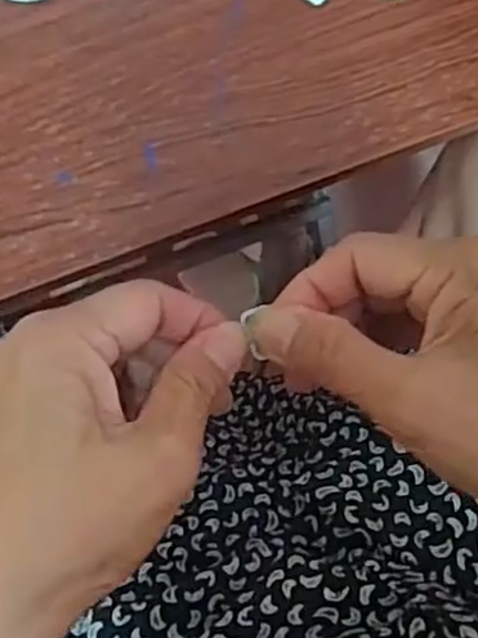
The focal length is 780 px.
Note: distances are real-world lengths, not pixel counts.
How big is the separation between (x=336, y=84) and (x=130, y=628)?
29.7 centimetres

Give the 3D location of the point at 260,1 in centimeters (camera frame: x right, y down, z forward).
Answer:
(1.1, -14.8, 37.0)

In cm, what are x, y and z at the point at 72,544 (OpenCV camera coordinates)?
(-4.6, 6.3, 22.0)

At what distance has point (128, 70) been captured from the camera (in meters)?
0.367

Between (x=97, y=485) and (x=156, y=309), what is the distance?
0.063 m

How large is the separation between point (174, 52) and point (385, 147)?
0.351 ft

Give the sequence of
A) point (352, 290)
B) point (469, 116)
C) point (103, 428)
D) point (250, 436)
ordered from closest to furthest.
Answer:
point (103, 428), point (352, 290), point (469, 116), point (250, 436)

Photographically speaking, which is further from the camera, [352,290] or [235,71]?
[235,71]

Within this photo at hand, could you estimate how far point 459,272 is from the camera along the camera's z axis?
24.3 cm

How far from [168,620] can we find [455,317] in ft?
0.864

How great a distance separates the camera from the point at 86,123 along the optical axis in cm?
36.3

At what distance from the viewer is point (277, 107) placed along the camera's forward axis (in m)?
0.367

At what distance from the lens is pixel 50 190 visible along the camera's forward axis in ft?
1.166

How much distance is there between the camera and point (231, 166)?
0.364 metres

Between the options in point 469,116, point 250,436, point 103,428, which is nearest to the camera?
point 103,428

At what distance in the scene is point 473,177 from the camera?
19.04 inches

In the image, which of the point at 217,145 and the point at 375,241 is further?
the point at 217,145

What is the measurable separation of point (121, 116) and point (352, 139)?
0.106 m

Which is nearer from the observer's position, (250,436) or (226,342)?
(226,342)

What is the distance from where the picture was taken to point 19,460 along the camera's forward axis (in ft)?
0.737

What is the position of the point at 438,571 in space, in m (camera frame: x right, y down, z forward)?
(0.113, 0.143, 0.428)

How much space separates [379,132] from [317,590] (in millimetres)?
242

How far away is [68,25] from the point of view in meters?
0.367
